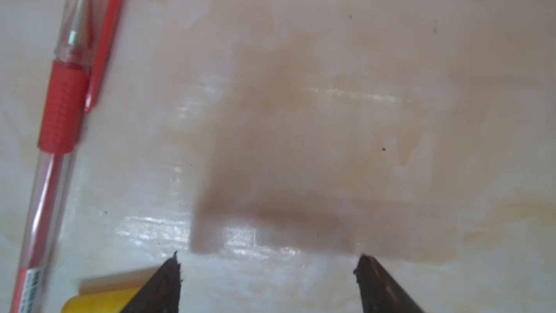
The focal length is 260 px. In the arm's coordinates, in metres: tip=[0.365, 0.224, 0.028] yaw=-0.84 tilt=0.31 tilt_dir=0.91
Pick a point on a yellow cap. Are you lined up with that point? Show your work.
Yellow cap: pixel (89, 311)
Going straight down, the gripper lands at: (267, 251)
Gap right in the picture ≈ -0.074 m
Gap up in the picture ≈ -0.025 m
Picture right, in the arm's axes = (cos(yaw), sin(yaw)) = (cos(-0.84), sin(-0.84)) = (0.667, -0.745)
Picture up, in the arm's axes = (-sin(yaw), cos(yaw)) = (0.745, 0.667)
Move = gap right × picture right + gap up × picture up = -0.074 × (0.667, -0.745) + (-0.025) × (0.745, 0.667) = (-0.068, 0.038) m
New position = tip + move = (0.365, 0.224) + (-0.068, 0.038) = (0.297, 0.262) m
Length of the move = √((-0.068)² + 0.038²) = 0.078 m
Lined up (within 0.02 m)? 0.078 ≥ 0.02, so no
